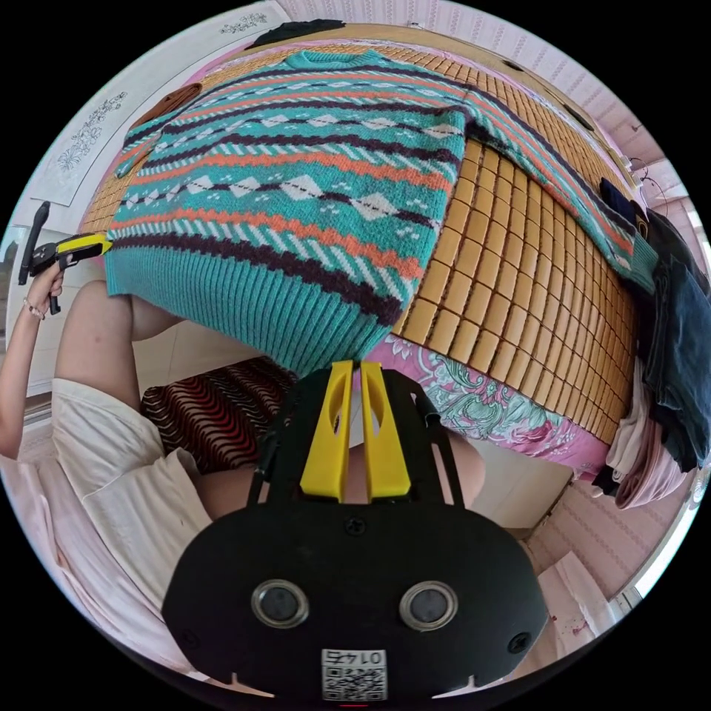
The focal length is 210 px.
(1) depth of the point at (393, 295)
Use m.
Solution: 0.162 m, roughly.
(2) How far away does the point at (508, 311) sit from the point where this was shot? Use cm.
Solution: Looks like 17.8 cm.
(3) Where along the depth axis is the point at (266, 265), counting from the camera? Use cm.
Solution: Roughly 16.9 cm from the viewpoint.
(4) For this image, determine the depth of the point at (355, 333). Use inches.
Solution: I'd say 6.6 in.
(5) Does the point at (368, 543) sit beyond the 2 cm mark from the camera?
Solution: yes
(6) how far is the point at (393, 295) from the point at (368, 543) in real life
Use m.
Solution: My estimate is 0.159 m.
